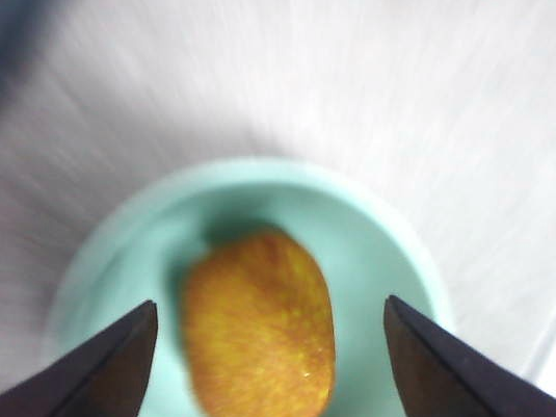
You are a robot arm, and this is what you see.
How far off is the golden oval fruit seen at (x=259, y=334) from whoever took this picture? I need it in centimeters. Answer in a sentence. In camera coordinates, the golden oval fruit seen at (x=259, y=334) has a depth of 15.3 centimeters.
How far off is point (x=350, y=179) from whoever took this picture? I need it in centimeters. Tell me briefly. In camera coordinates, point (x=350, y=179) has a depth of 20.3 centimeters.
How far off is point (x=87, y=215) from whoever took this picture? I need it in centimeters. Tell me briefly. In camera coordinates, point (x=87, y=215) has a depth of 19.0 centimeters.
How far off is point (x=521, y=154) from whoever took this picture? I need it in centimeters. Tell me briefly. In camera coordinates, point (x=521, y=154) has a depth of 21.2 centimeters.
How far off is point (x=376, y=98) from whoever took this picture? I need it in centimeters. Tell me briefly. In camera coordinates, point (x=376, y=98) has a depth of 20.4 centimeters.
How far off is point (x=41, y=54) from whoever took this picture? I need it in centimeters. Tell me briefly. In camera coordinates, point (x=41, y=54) has a depth of 18.7 centimeters.
